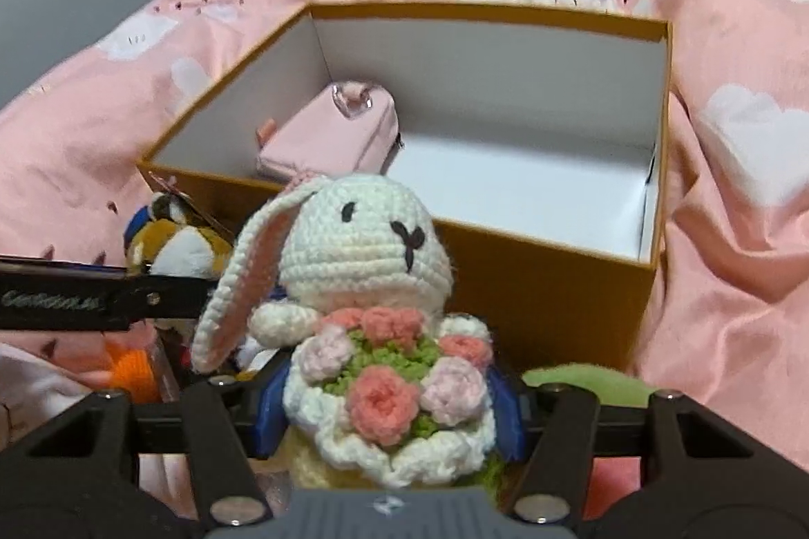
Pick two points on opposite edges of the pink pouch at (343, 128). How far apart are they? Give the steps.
Actual size ≈ 10.2 cm
Edges: (274, 134), (398, 125)
Apparent size = √((398 - 274)² + (134 - 125)²) = 124 px
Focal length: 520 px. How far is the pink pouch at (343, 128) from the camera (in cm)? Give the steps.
Depth = focal length · actual size / apparent size = 520 · 10.2 / 124 = 42.8 cm
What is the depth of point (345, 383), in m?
0.113
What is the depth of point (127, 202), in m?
0.357
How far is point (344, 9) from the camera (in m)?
0.396
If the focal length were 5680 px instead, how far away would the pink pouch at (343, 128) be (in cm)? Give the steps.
Depth = focal length · actual size / apparent size = 5680 · 10.2 / 124 = 467.2 cm
